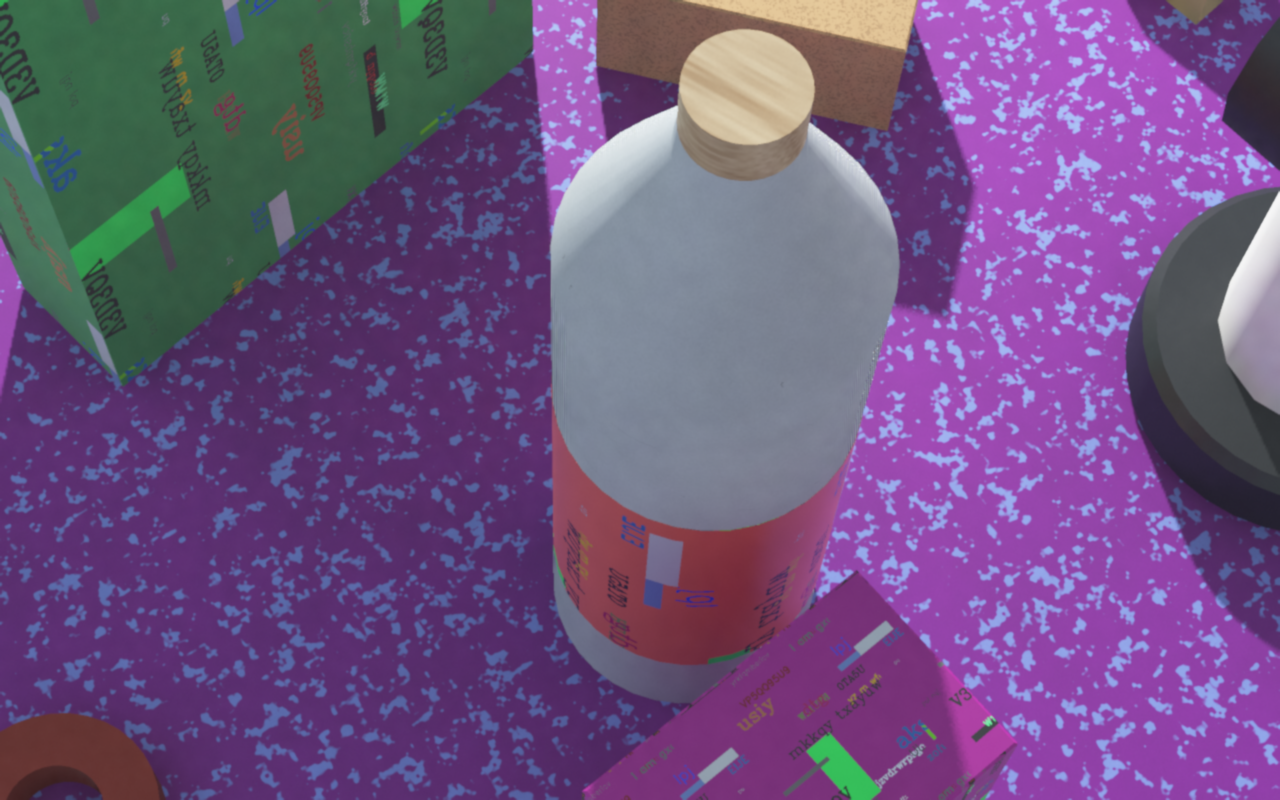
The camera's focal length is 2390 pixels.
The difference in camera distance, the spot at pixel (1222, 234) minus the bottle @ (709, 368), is 26 centimetres.
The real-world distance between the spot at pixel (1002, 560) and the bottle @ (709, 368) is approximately 27 centimetres.
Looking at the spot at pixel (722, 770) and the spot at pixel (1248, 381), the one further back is the spot at pixel (1248, 381).
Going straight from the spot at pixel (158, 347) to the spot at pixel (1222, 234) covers 37 centimetres.
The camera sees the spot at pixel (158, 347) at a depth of 84 centimetres.
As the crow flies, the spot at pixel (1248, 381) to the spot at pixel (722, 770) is 28 centimetres.
